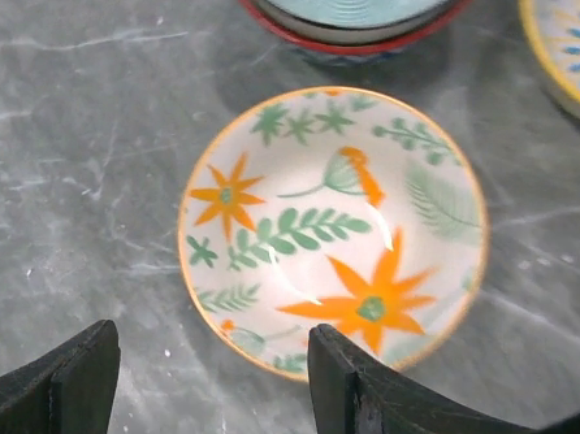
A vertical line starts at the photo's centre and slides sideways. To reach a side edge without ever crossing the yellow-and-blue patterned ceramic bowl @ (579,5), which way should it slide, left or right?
left
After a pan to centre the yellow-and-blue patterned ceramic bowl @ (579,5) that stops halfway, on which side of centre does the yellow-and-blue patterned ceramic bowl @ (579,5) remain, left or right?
right
